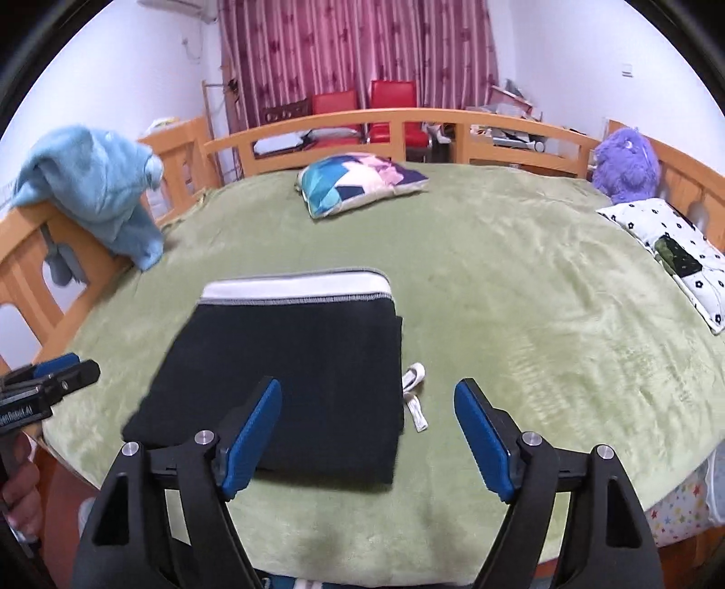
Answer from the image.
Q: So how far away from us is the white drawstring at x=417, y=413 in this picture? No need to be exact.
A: Estimated at 11 inches.
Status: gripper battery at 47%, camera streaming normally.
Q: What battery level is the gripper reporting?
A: 47%
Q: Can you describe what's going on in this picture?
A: Black gripper jaws with blue pads reach over a bed with a green cover, where a folded black garment with a white band lies, with wooden rails, pillows, red chairs and patterned curtains beyond.
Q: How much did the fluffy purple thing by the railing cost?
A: The photo can't tell me what it cost.
